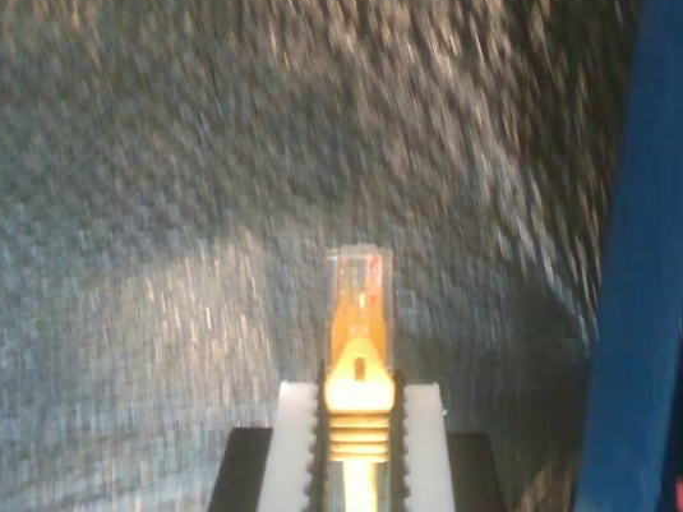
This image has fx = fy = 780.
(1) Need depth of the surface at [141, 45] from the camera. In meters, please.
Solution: From the viewpoint of this photo, the surface at [141, 45] is 0.344 meters away.
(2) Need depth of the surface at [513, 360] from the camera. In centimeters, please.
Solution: Measured from the camera, the surface at [513, 360] is 40.6 centimeters away.
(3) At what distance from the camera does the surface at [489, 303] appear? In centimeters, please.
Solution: The distance between the lens and the surface at [489, 303] is 39.8 centimeters.
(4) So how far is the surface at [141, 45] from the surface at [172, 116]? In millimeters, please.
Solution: The distance from the surface at [141, 45] to the surface at [172, 116] is 33 millimeters.
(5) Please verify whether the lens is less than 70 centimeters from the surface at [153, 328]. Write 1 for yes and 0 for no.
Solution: 1
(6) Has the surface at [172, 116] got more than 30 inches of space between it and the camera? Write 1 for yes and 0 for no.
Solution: 0
